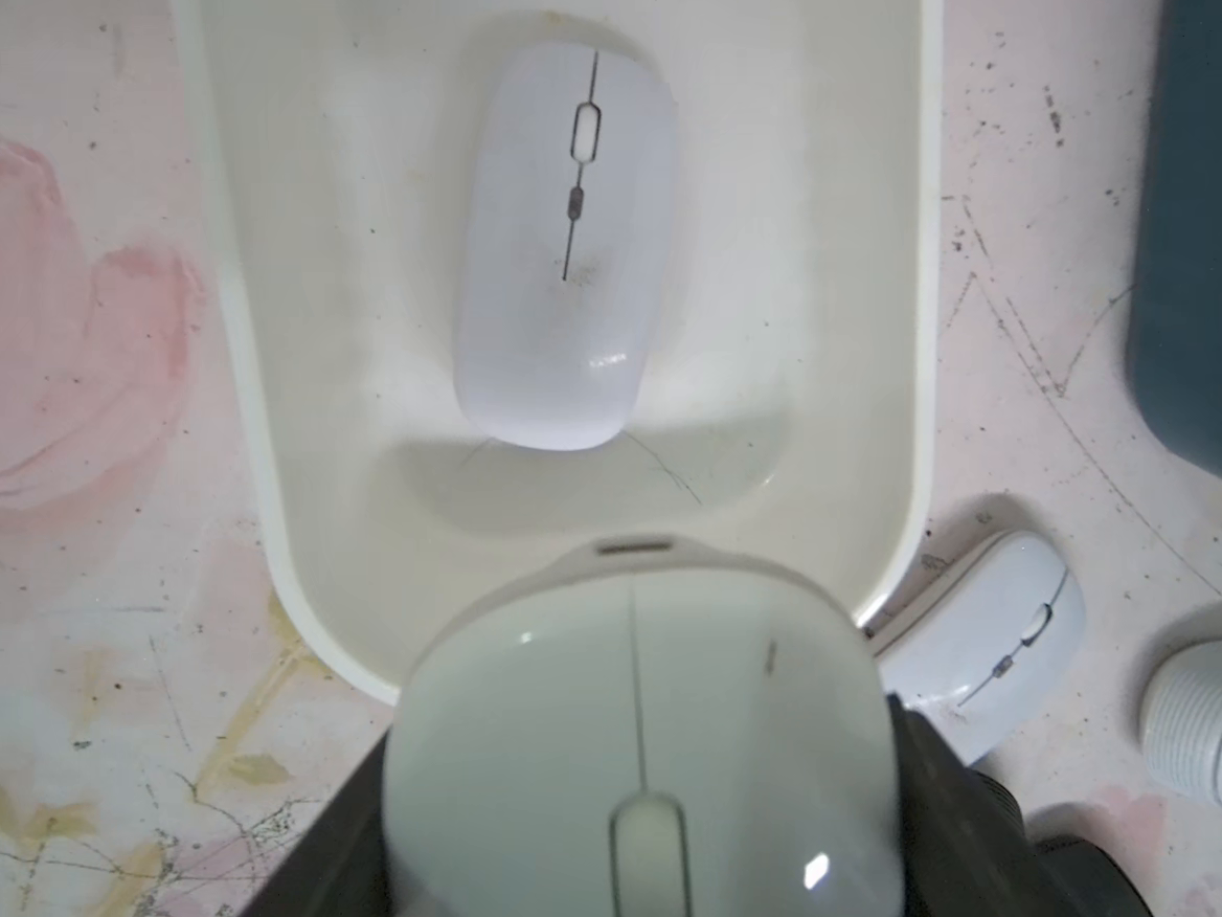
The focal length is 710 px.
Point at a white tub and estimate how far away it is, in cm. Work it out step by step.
Position in the image: (918, 184)
Opposite edges: (216, 225), (937, 225)
Apparent size = 937 - 216 = 721 px
Actual size ≈ 16.0 cm
Distance from the camera = focal length * actual size / apparent size = 710 * 16.0 / 721 = 15.8 cm
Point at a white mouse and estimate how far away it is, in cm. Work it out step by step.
Position in the image: (647, 846)
Opposite edges: (384, 770), (897, 770)
Apparent size = 897 - 384 = 513 px
Actual size ≈ 5.5 cm
Distance from the camera = focal length * actual size / apparent size = 710 * 5.5 / 513 = 7.6 cm
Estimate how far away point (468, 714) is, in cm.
7.4
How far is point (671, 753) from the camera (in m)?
0.071
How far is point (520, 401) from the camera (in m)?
0.207
